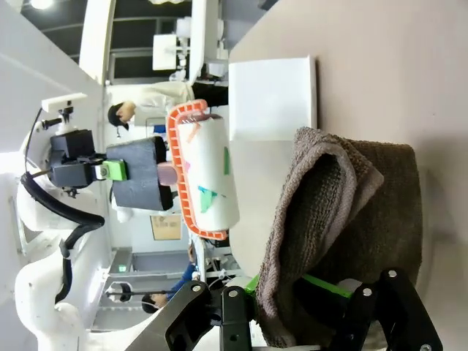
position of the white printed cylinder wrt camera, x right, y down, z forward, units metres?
(-0.022, -0.033, 0.218)
